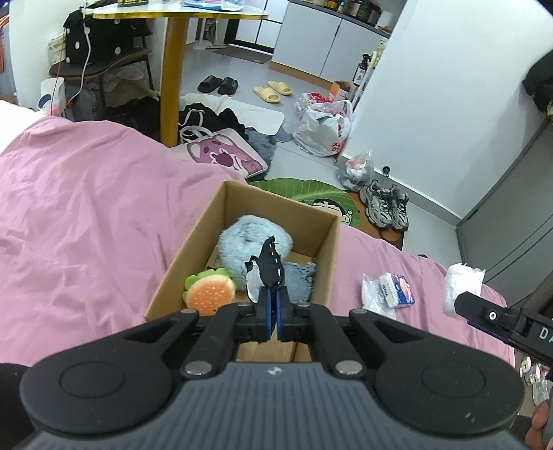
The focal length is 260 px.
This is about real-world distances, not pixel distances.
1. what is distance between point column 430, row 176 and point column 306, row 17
My estimate is 1.65 meters.
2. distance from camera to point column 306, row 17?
That's 1.60 meters.
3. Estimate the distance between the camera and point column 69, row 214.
About 0.31 meters.
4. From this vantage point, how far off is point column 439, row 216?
Its depth is about 1.34 meters.
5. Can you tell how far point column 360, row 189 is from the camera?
It's 1.21 meters away.
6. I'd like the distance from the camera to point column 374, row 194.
The depth is 1.12 meters.
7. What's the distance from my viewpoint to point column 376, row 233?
Looks like 1.10 meters.
